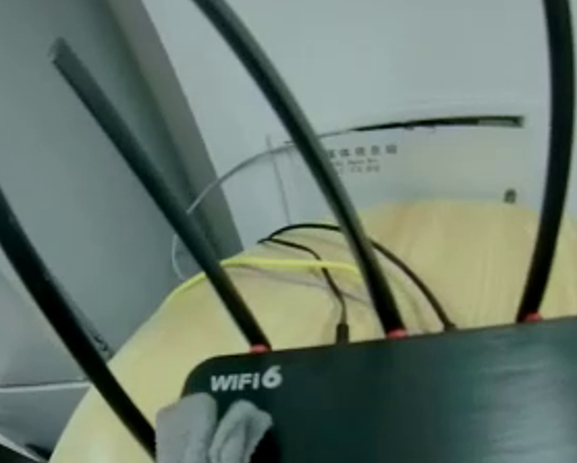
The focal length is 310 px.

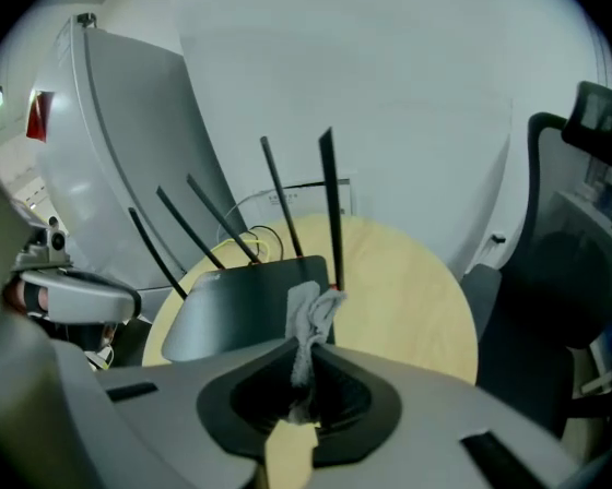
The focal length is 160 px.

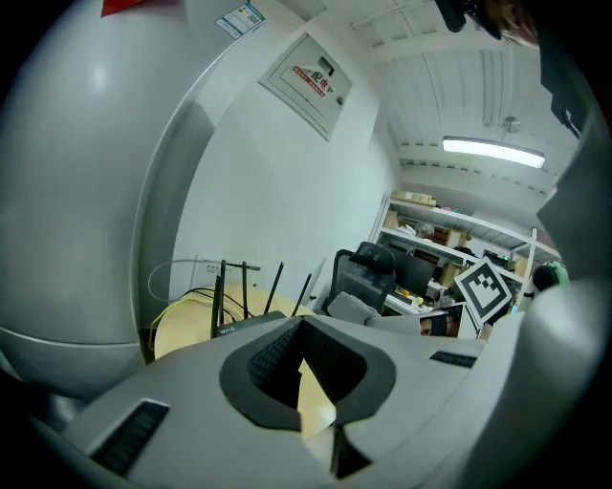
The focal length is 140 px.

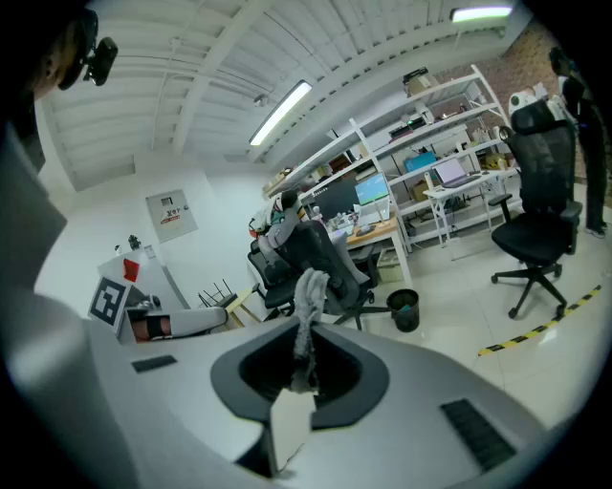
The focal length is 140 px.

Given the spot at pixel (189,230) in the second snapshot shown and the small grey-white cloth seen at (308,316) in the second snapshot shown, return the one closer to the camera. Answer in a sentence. Of the spot at pixel (189,230) in the second snapshot shown and the small grey-white cloth seen at (308,316) in the second snapshot shown, nearest the camera position is the small grey-white cloth seen at (308,316) in the second snapshot shown.
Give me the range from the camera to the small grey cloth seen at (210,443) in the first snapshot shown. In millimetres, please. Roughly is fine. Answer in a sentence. The small grey cloth seen at (210,443) in the first snapshot shown lies at roughly 97 mm from the camera.
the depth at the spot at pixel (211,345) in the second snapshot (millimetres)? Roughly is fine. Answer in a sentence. From the lens, the spot at pixel (211,345) in the second snapshot is about 172 mm away.
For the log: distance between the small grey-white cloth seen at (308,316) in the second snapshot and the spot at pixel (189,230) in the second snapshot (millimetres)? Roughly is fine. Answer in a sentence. A string stretched from the small grey-white cloth seen at (308,316) in the second snapshot to the spot at pixel (189,230) in the second snapshot would measure 267 mm.
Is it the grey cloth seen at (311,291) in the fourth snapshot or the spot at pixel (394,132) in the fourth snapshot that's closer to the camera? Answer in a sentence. Looking at the grey cloth seen at (311,291) in the fourth snapshot and the spot at pixel (394,132) in the fourth snapshot, what sits nearer the lens is the grey cloth seen at (311,291) in the fourth snapshot.
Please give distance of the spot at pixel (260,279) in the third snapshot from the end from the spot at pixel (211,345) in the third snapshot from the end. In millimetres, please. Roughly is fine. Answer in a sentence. The segment joining the spot at pixel (260,279) in the third snapshot from the end and the spot at pixel (211,345) in the third snapshot from the end has a length of 117 mm.
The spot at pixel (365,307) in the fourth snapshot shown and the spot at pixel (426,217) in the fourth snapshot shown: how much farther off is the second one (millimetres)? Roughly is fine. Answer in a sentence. The front-to-back separation from the spot at pixel (365,307) in the fourth snapshot shown back to the spot at pixel (426,217) in the fourth snapshot shown is 965 mm.
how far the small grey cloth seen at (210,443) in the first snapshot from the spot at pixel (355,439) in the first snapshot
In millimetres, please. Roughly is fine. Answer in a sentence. The small grey cloth seen at (210,443) in the first snapshot and the spot at pixel (355,439) in the first snapshot sit about 63 mm from each other.
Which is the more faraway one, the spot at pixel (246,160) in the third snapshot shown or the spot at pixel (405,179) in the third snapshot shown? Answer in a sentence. As for the spot at pixel (246,160) in the third snapshot shown and the spot at pixel (405,179) in the third snapshot shown, the farther away is the spot at pixel (405,179) in the third snapshot shown.
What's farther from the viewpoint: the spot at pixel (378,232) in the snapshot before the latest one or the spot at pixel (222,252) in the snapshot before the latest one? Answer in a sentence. Of the pair the spot at pixel (378,232) in the snapshot before the latest one and the spot at pixel (222,252) in the snapshot before the latest one, the one farther out is the spot at pixel (378,232) in the snapshot before the latest one.
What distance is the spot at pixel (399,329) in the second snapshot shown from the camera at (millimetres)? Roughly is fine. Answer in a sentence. The camera is separated from the spot at pixel (399,329) in the second snapshot shown by 185 mm.
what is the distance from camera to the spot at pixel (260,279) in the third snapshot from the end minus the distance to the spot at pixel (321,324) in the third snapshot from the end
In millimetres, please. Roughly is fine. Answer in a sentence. The spot at pixel (260,279) in the third snapshot from the end is farther from the camera than the spot at pixel (321,324) in the third snapshot from the end by 142 mm.
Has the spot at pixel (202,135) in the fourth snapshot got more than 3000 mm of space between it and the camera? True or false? false
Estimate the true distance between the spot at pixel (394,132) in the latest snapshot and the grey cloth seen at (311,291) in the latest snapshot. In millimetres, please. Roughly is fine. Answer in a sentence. A string stretched from the spot at pixel (394,132) in the latest snapshot to the grey cloth seen at (311,291) in the latest snapshot would measure 2605 mm.
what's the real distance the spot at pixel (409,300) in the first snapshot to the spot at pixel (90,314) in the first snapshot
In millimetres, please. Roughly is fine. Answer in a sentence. The actual distance between the spot at pixel (409,300) in the first snapshot and the spot at pixel (90,314) in the first snapshot is close to 338 mm.
